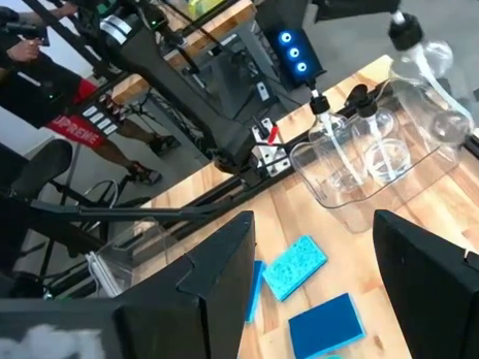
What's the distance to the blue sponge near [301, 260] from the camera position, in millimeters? Approximately 564 mm
